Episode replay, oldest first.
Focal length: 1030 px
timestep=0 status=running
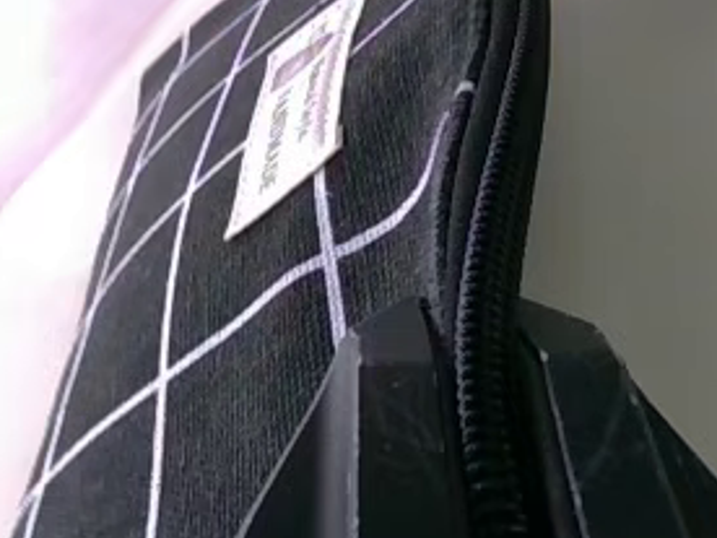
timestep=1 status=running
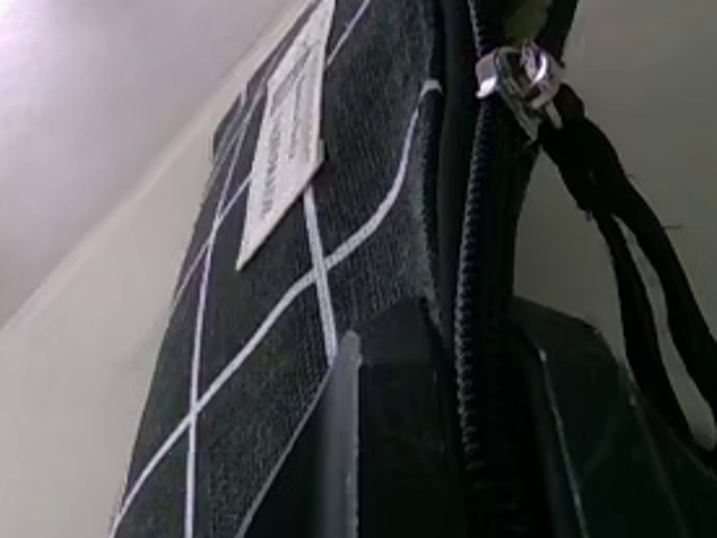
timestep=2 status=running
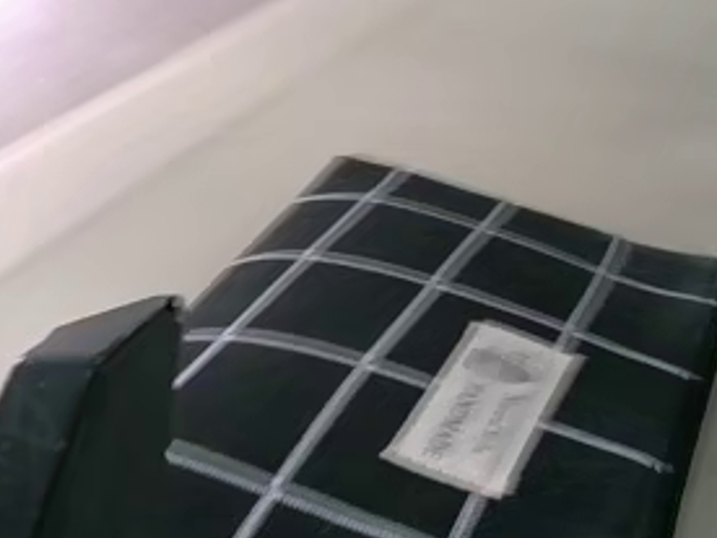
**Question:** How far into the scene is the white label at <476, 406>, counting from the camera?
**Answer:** 9.2 inches

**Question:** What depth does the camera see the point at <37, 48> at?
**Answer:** 17.4 inches

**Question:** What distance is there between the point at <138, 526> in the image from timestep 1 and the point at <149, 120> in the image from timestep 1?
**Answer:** 8.0 inches

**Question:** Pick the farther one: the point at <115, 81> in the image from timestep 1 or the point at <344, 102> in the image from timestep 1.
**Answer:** the point at <115, 81> in the image from timestep 1

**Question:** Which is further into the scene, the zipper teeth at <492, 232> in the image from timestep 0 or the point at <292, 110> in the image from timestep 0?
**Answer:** the point at <292, 110> in the image from timestep 0

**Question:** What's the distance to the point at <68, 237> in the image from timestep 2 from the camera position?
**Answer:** 12.2 inches

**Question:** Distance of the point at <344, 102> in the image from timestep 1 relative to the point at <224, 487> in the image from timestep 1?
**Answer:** 2.2 inches

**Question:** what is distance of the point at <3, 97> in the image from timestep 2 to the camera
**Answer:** 15.6 inches

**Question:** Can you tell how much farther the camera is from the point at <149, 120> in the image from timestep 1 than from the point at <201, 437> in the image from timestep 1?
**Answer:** 7.3 inches

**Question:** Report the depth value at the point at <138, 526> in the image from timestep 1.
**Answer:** 5.9 inches

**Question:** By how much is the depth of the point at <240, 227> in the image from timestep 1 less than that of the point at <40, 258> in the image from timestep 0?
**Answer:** 3.6 inches

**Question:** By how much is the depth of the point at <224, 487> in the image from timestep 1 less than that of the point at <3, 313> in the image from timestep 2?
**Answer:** 5.7 inches

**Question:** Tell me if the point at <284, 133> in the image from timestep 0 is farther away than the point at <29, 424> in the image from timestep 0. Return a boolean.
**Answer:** false

